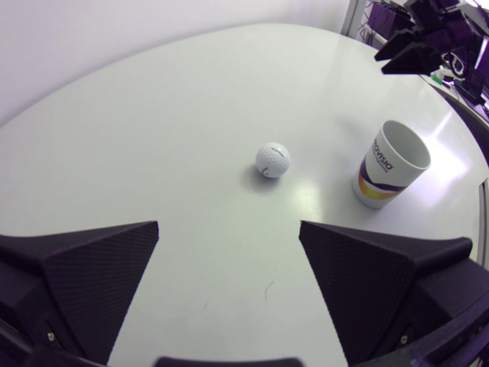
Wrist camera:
With columns numbered from the left edge, is the column shift that would bring the cup to the centre negative or positive? Return JSON. -> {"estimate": "negative"}
Suppose a calibration error shifted a marker from the cup to the white golf ball. In which direction is the shift, right or left? Return JSON. -> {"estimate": "left"}
